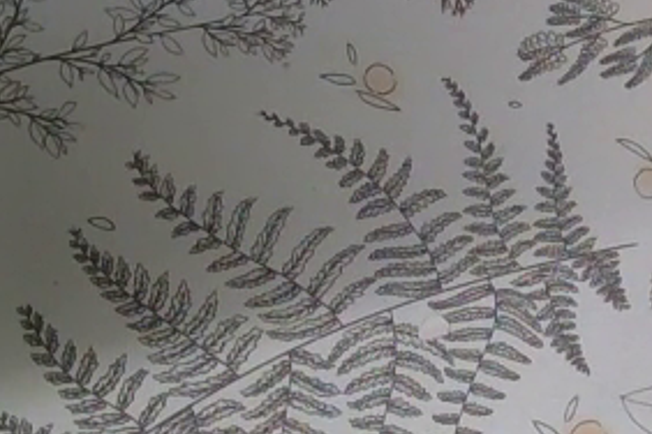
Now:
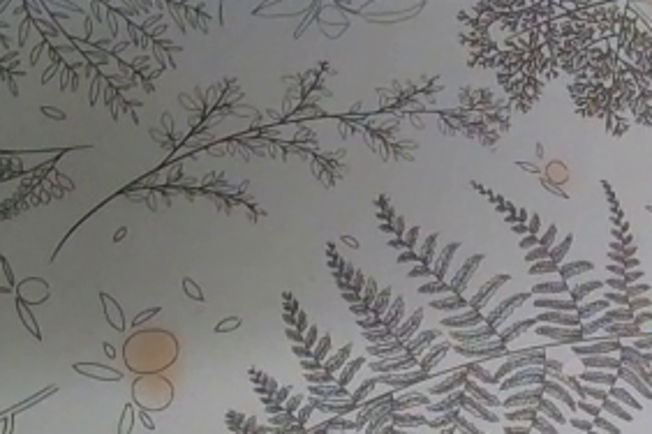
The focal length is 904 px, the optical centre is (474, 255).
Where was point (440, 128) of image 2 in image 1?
[207, 47]
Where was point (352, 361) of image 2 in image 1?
[130, 376]
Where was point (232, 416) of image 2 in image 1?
out of view
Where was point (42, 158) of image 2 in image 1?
out of view
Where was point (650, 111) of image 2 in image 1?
out of view
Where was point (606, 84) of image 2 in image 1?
out of view
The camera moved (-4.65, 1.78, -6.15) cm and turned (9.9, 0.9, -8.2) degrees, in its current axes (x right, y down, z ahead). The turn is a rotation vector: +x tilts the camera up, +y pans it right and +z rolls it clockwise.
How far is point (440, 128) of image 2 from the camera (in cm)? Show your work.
In image 1: (207, 47)
Lens distortion: small
With the camera's turn undone = (207, 47) rotated by (-9.9, -0.9, 8.2) degrees = (220, 170)
Disparity in x = 220 - 440 = -220 px
Pixels from centre = 220 - 474 = -254 px
Depth = (focal length · move right - pixels from centre · move ahead) / disparity = (904 · (-4.65) - (-254) · (-6.15)) / (-220) = (-4203.6 - 1562.1) / (-220) = -5765.7 / (-220) = 26.2 cm
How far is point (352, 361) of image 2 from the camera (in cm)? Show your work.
In image 1: (130, 376)
Lens distortion: small
With the camera's turn undone = (130, 376) rotated by (-9.9, -0.9, 8.2) degrees = (76, 487)
Disparity in x = 76 - 352 = -276 px
Pixels from centre = 76 - 474 = -398 px
Depth = (focal length · move right - pixels from centre · move ahead) / disparity = (904 · (-4.65) - (-398) · (-6.15)) / (-276) = (-4203.6 - 2447.7) / (-276) = -6651.3 / (-276) = 24.1 cm
